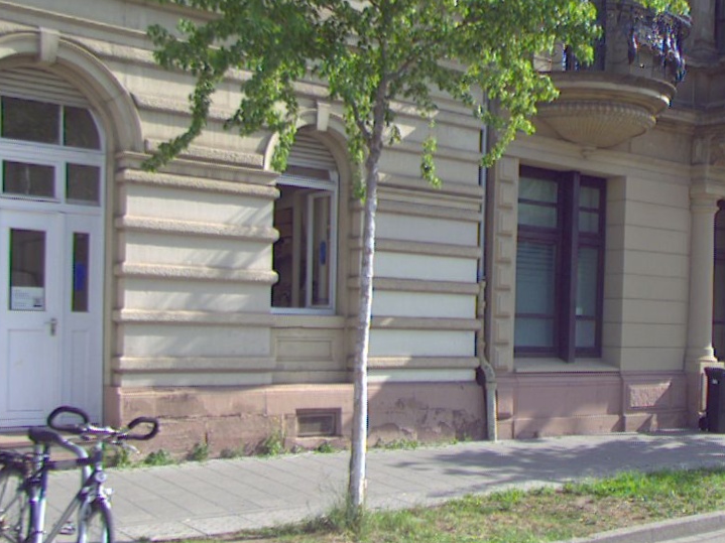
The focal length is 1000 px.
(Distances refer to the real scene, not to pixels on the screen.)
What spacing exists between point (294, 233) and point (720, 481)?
5.84 meters

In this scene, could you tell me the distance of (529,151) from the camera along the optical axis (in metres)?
12.9

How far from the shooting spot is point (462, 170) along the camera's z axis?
1245cm

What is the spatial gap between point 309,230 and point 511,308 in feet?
8.94

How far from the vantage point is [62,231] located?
10.2 metres

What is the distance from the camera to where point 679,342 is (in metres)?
14.5

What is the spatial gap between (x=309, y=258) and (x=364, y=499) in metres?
4.59

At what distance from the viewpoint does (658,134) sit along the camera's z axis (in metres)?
14.4

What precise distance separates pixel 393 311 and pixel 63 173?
3924 millimetres

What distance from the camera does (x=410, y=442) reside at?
1164 centimetres

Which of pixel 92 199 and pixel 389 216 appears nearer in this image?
pixel 92 199

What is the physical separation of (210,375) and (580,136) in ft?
19.6

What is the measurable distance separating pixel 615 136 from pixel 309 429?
5721 millimetres

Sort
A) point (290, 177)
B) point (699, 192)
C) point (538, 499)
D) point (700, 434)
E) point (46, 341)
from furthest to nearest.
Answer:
point (699, 192) > point (700, 434) > point (290, 177) > point (46, 341) > point (538, 499)

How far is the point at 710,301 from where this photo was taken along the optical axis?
1461cm

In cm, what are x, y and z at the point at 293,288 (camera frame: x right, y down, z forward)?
(-82, 22, 1256)

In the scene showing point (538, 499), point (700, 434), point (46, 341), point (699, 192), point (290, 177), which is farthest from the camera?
point (699, 192)

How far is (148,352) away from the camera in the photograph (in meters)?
10.2

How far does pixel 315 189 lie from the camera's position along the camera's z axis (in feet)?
40.3

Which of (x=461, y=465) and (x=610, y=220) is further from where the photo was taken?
(x=610, y=220)

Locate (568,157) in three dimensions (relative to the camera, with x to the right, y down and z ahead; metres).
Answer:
(2.76, -1.46, 13.31)

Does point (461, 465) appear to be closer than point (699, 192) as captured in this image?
Yes

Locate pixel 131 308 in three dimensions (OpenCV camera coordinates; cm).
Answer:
(-223, 36, 1002)
